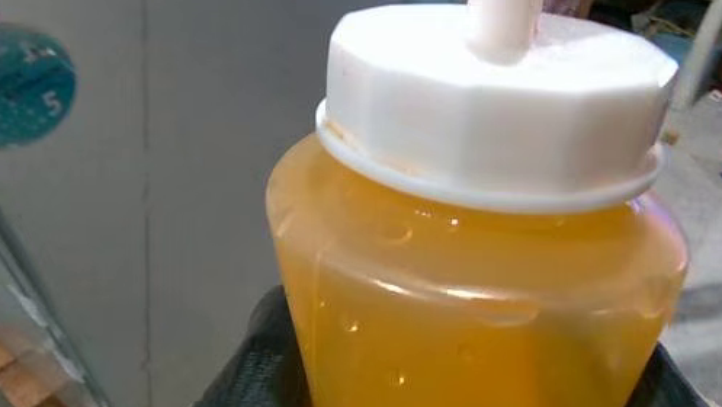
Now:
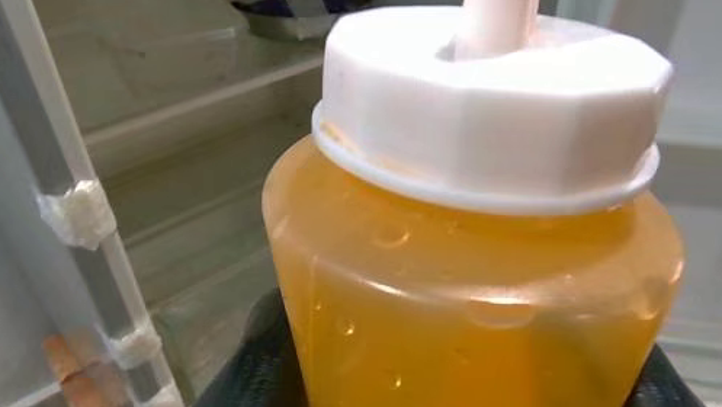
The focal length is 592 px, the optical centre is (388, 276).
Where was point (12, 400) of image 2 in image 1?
out of view
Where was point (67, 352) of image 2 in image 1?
out of view
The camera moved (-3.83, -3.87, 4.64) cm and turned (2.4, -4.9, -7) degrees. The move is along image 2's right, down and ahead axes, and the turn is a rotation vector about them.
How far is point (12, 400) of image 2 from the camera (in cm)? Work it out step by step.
Match in image 1: out of view, so can't triangulate
Estimated depth ≈ 92.7 cm
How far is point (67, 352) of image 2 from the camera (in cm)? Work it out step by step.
Match in image 1: out of view, so can't triangulate
Estimated depth ≈ 86.5 cm
